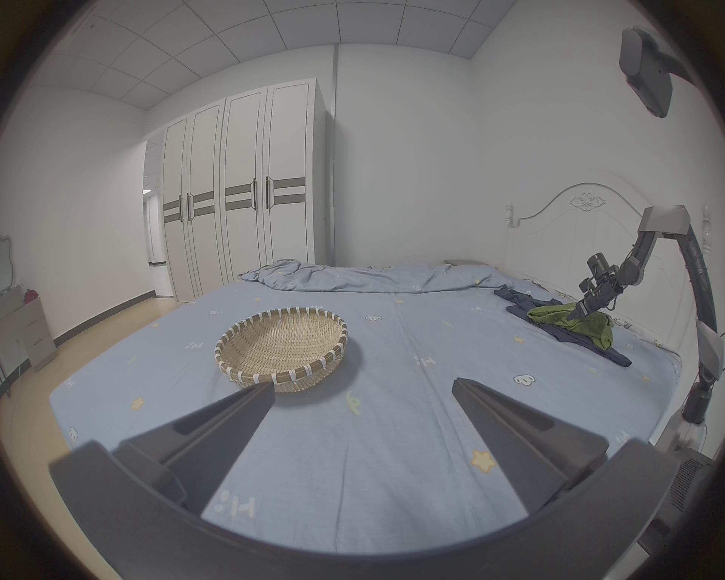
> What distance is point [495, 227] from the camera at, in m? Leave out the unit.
1.514
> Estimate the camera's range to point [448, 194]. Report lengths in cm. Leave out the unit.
173.9
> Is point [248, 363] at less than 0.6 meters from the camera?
yes
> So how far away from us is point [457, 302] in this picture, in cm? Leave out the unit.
76.9
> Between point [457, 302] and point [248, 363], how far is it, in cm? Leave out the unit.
76.3
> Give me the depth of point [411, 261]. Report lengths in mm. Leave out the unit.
1917
